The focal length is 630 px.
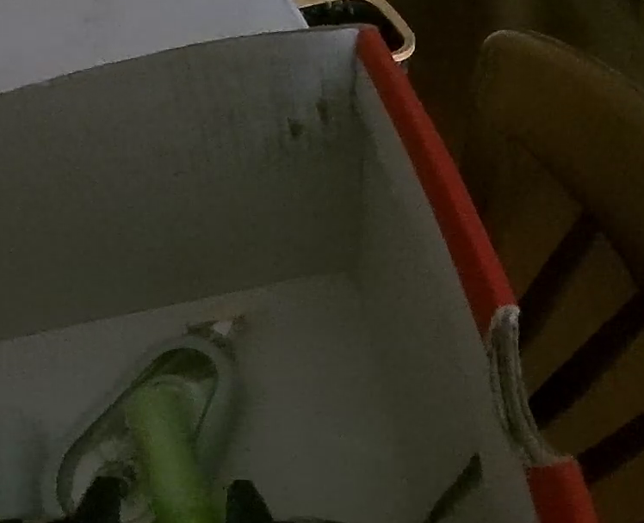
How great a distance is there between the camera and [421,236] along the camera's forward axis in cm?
14.6

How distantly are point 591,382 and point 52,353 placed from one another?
0.900 ft

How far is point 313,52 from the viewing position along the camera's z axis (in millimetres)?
160

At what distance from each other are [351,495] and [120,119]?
0.124m

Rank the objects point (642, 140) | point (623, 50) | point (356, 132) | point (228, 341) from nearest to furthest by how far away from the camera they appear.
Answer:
1. point (356, 132)
2. point (228, 341)
3. point (642, 140)
4. point (623, 50)

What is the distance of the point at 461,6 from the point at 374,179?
160.1 centimetres

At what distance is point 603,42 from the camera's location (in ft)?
5.062

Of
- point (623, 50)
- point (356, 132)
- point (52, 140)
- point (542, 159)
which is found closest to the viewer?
point (52, 140)

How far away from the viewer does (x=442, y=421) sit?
146 mm

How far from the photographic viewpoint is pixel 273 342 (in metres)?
0.211

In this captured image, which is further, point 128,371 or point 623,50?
point 623,50

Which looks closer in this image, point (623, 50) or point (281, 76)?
point (281, 76)

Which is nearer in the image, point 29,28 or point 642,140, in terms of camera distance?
point 642,140

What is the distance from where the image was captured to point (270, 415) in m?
0.196

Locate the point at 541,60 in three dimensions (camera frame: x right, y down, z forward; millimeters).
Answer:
(112, -100, 297)

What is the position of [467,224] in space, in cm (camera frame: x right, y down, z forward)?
(2.9, -0.8, 12.6)

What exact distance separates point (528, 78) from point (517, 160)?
1.92 inches

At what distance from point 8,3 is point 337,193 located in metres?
0.306

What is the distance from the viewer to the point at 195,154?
0.573 ft

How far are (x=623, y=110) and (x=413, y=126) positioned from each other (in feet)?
0.562

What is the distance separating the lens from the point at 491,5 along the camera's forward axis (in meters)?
1.604

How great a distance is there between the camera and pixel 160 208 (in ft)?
0.608

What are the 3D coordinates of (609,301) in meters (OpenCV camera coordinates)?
(0.153, 0.016, 0.316)
